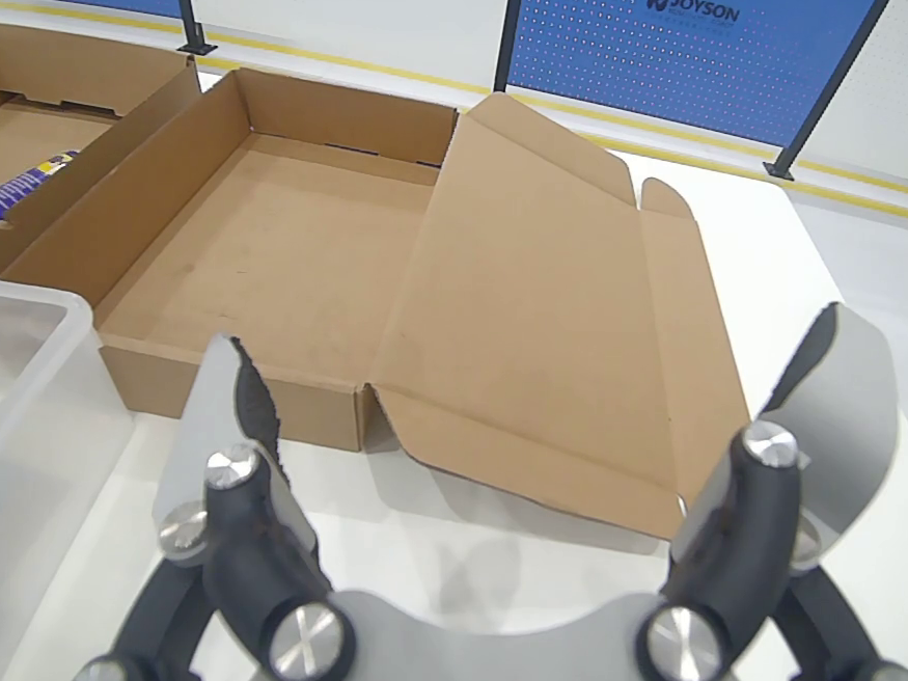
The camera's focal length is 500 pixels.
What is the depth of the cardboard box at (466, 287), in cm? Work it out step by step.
True size ~ 48.0 cm
Edges: (85, 195), (730, 351)
Size in the image = sqrt((730 - 85)**2 + (351 - 195)**2) = 664 px
Depth = focal length * true size / size in the image = 500 * 48.0 / 664 = 36.1 cm
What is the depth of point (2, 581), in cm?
18.8
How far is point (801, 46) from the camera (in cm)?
206.4
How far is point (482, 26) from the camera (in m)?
2.164
